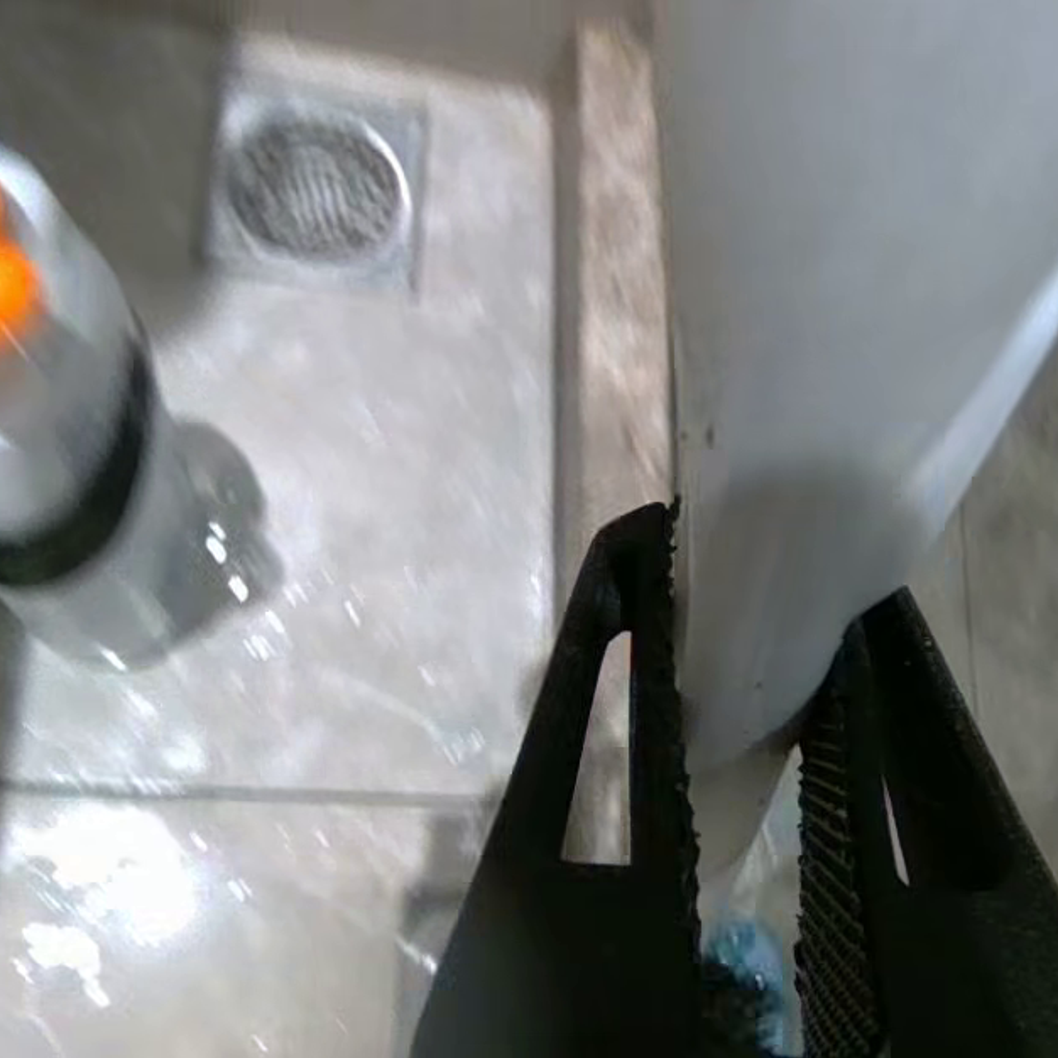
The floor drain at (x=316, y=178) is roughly 8.1 cm across.
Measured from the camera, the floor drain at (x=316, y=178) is 50.9 cm away.
